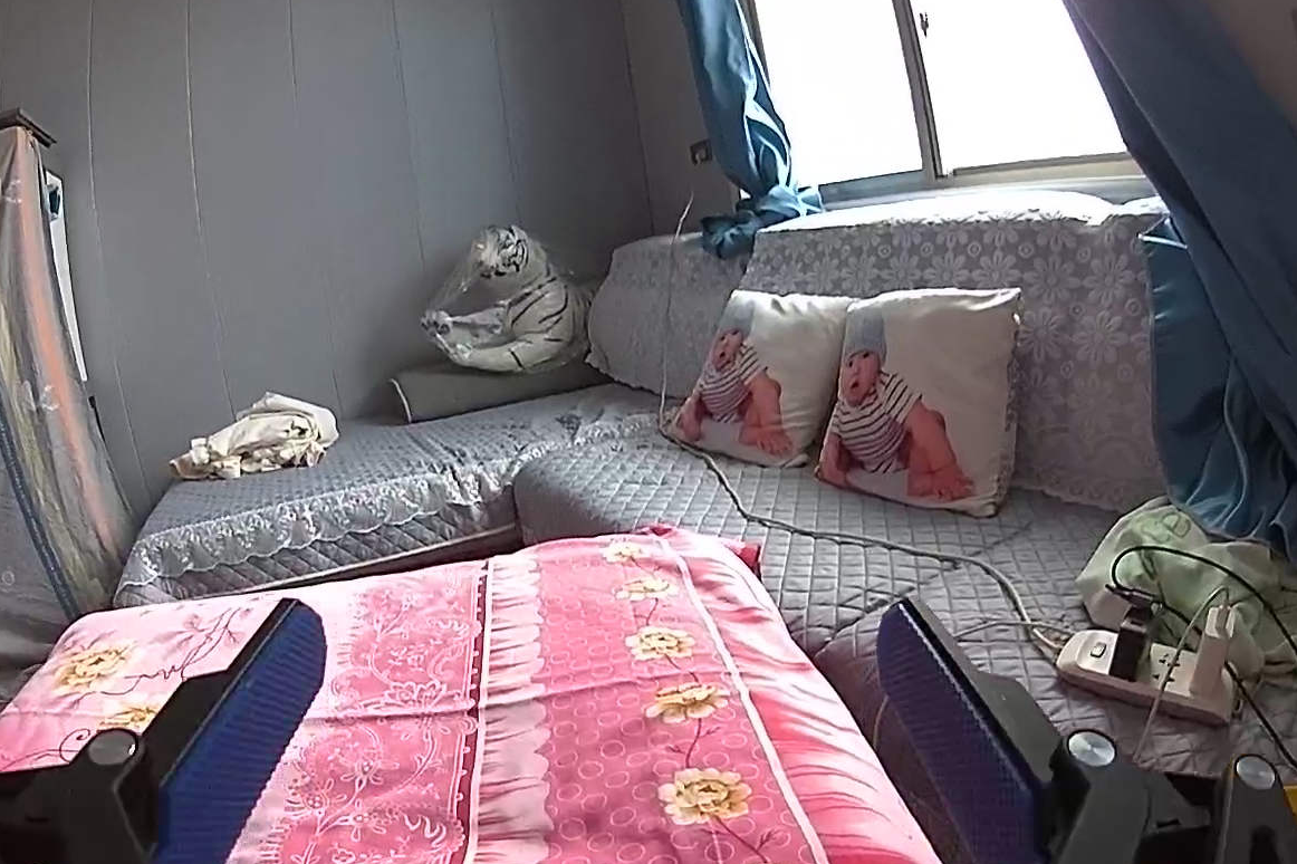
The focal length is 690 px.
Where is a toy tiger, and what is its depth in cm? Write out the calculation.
Pixel: (527, 319)
Opposite edges: (455, 268), (566, 361)
Span in pixels = √((566 − 455)² + (361 − 268)²) = 145 px
Real span ≈ 50.5 cm
Depth = focal length × real span / span in pixels = 690 × 50.5 / 145 = 240.3 cm
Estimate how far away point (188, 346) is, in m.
2.08
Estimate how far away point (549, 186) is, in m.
2.58
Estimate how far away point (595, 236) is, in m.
2.68
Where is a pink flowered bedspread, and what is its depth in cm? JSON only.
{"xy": [570, 837], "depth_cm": 32.7}
